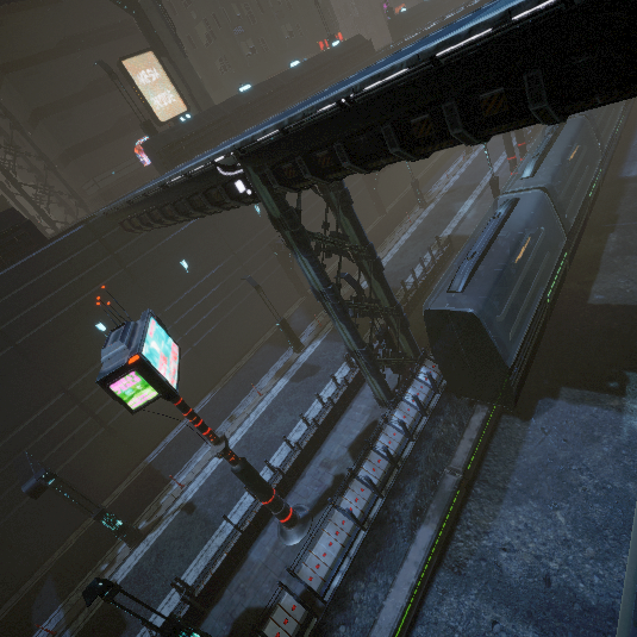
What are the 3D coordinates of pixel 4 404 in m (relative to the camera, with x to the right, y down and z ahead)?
(-14.33, 3.85, 18.31)

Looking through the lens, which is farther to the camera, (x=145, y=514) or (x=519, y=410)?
(x=145, y=514)

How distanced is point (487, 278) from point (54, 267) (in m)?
20.1

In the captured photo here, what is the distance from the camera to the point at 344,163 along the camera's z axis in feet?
27.6

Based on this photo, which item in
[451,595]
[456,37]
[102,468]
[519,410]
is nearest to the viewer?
[456,37]

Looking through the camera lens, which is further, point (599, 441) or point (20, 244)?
point (20, 244)

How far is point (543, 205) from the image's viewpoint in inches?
622

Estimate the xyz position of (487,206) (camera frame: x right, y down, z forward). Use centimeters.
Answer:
(1230, -816, 2668)

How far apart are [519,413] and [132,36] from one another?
3776cm

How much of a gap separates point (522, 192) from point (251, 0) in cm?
3665

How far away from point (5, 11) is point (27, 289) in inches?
883

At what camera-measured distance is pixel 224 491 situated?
17730 millimetres

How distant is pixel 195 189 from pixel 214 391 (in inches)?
576

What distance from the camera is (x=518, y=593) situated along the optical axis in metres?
10.9

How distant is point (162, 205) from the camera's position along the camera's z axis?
16.1 meters

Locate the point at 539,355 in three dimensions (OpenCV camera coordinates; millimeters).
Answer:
(9705, 1573, 16379)

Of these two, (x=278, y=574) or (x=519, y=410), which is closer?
(x=278, y=574)

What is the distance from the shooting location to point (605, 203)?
22320 mm

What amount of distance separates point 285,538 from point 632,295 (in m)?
17.7

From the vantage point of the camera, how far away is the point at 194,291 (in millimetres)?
23691

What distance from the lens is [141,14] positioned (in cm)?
2373

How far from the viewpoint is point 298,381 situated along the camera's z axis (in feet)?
70.1

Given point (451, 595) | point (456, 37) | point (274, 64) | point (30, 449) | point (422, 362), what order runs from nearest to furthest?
point (456, 37)
point (451, 595)
point (422, 362)
point (30, 449)
point (274, 64)
